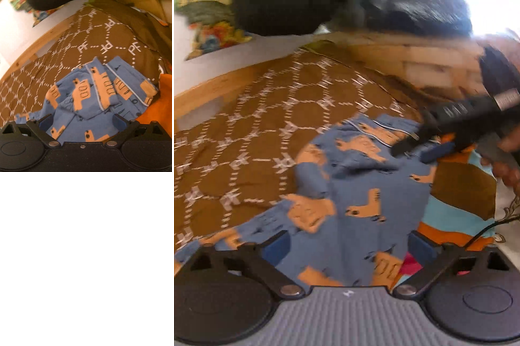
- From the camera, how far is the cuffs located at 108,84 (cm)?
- 18.5 cm
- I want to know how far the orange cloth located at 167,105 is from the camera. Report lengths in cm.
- 9.3 cm
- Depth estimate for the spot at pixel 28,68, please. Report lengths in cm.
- 48.6 cm
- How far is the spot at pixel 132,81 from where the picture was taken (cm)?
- 15.6 cm
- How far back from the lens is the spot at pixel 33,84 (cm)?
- 38.9 cm
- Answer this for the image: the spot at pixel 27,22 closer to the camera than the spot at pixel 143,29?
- no
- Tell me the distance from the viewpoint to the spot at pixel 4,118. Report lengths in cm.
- 34.5 cm
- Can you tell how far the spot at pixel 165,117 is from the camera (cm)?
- 9.0 cm
